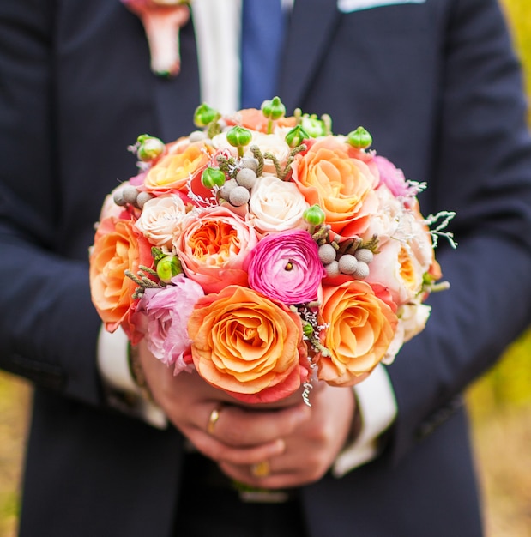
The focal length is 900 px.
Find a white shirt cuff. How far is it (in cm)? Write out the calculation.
Position in the image: (371, 420)
Endpoints: (340, 476), (384, 367)
Size in the image = √((384 − 340)² + (476 − 367)²) = 118 px
Actual size ≈ 9.1 cm
Depth = focal length × actual size / size in the image = 900 × 9.1 / 118 = 69.4 cm
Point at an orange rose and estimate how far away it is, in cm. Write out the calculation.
Position in the image: (111, 269)
Endpoints: (113, 331), (118, 220)
Size in the image = √((118 − 113)² + (331 − 220)²) = 111 px
Actual size ≈ 7.1 cm
Depth = focal length × actual size / size in the image = 900 × 7.1 / 111 = 57.6 cm
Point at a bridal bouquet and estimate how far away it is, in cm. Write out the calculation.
Position in the image: (265, 254)
Endpoints: (95, 241), (437, 267)
Size in the image = √((437 − 95)² + (267 − 241)²) = 343 px
Actual size ≈ 21.2 cm
Depth = focal length × actual size / size in the image = 900 × 21.2 / 343 = 55.6 cm
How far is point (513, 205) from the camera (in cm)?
76.3
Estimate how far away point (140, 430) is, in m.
0.741
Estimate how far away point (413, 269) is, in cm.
58.7
